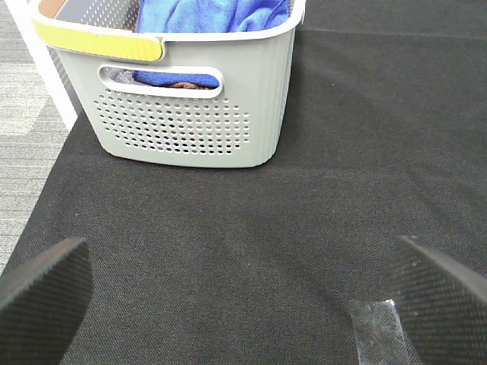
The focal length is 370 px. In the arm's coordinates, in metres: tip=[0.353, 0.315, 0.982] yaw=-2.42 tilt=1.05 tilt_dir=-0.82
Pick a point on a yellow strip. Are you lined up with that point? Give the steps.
Yellow strip: at (100, 39)
Where the gripper would land if lowered vertically: below the image
Offset right in the image ≈ -0.124 m
Offset up in the image ≈ 0.239 m
Image right, in the arm's axes = (cos(yaw), sin(yaw)) = (cos(-2.42), sin(-2.42)) = (-0.751, -0.661)
Image up, in the arm's axes = (-sin(yaw), cos(yaw)) = (0.661, -0.751)
Move = offset right × image right + offset up × image up = -0.124 × (-0.751, -0.661) + 0.239 × (0.661, -0.751) = (0.251, -0.098) m
Target = tip + move = (0.353, 0.315) + (0.251, -0.098) = (0.604, 0.217) m
Distance to move = √(0.251² + (-0.098)²) = 0.269 m
Lined up (within 0.02 m)? 0.269 ≥ 0.02, so no
